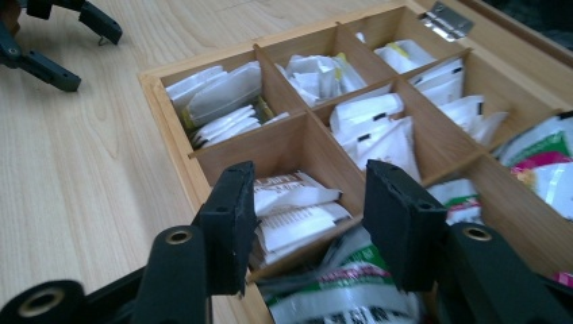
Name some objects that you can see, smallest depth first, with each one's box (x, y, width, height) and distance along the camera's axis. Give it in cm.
- green and white packet: [258, 227, 165, 97]; 12.7 cm
- white paper packet: [258, 202, 92, 49]; 15.4 cm
- white paper packet: [427, 178, 55, 47]; 15.9 cm
- white paper packet: [254, 171, 88, 46]; 16.2 cm
- white paper packet: [330, 93, 74, 42]; 17.9 cm
- white paper packet: [354, 116, 66, 66]; 18.3 cm
- wooden compartment box: [141, 0, 432, 323]; 19.7 cm
- white paper packet: [470, 112, 39, 35]; 20.1 cm
- white paper packet: [188, 61, 74, 66]; 20.1 cm
- white paper packet: [293, 73, 29, 26]; 20.4 cm
- white paper packet: [438, 96, 46, 38]; 21.7 cm
- white paper packet: [331, 53, 35, 44]; 21.9 cm
- white paper packet: [374, 39, 61, 35]; 24.5 cm

